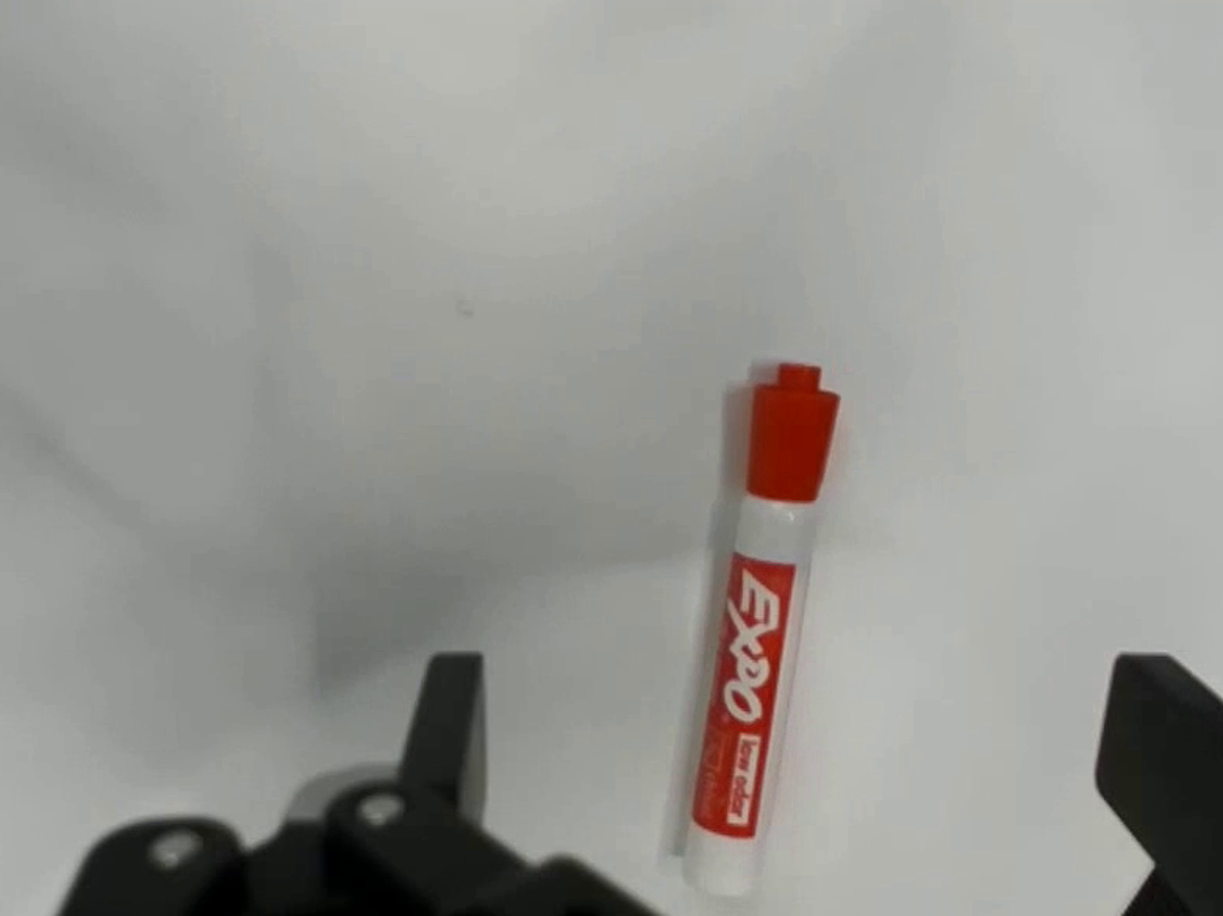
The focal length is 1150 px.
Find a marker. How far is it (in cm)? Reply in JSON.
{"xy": [792, 400], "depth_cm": 24.1}
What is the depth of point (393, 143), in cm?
23.2
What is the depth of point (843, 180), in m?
0.241
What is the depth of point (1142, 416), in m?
0.261
